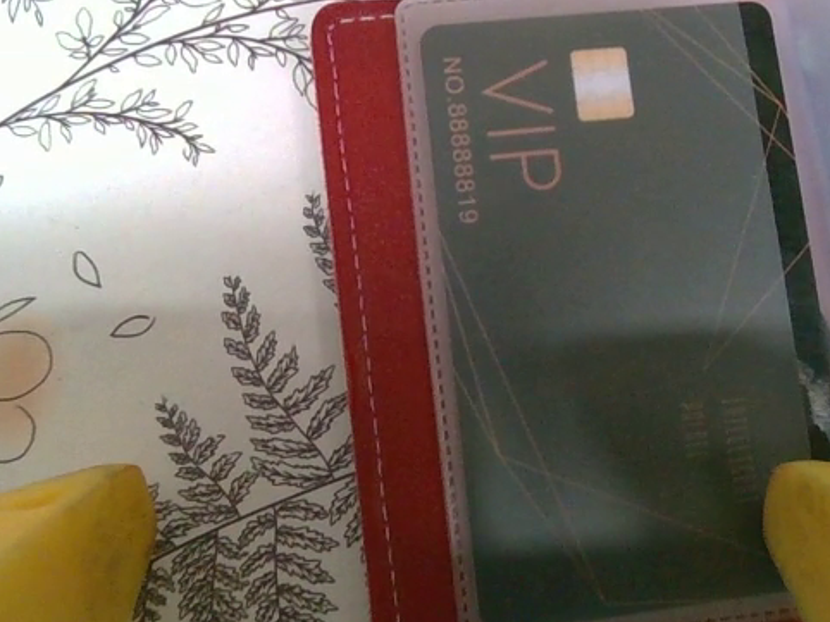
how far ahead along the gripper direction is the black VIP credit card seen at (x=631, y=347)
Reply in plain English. Approximately 0.010 m.
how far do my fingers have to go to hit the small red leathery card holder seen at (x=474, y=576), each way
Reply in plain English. The fingertips need to go 0.001 m left, 0.008 m down and 0.007 m back.
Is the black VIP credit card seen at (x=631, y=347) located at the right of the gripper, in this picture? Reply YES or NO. YES.
